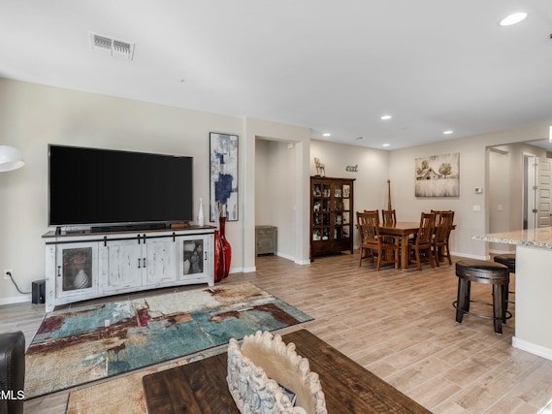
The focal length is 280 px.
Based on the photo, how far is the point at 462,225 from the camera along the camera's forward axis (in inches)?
246

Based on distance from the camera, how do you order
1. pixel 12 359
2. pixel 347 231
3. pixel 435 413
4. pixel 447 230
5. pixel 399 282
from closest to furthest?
1. pixel 12 359
2. pixel 435 413
3. pixel 399 282
4. pixel 447 230
5. pixel 347 231

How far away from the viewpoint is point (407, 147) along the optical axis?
7283mm

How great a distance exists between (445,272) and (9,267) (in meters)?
6.24

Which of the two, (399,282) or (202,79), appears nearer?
(202,79)

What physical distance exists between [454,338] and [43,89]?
522 cm

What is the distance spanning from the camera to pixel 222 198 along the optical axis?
4506 millimetres

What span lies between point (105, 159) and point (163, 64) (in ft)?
4.67

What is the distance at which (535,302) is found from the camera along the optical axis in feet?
7.67

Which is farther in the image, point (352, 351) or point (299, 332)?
point (352, 351)

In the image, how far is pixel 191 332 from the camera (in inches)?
99.8

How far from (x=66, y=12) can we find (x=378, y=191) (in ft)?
23.4

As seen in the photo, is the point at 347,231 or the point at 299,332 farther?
the point at 347,231

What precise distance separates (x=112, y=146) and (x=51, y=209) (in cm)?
112

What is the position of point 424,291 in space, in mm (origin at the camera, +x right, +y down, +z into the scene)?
(1993, 1139, 3846)

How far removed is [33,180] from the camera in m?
3.27

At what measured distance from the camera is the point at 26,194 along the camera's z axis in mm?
3231

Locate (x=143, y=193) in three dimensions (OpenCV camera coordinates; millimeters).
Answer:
(-1790, -182, 3673)

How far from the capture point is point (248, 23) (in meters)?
2.20

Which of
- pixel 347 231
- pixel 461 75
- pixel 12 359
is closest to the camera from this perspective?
pixel 12 359

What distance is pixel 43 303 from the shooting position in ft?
10.4

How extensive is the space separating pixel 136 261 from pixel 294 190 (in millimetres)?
3115

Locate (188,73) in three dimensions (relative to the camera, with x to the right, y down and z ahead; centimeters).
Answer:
(-97, -148, 305)
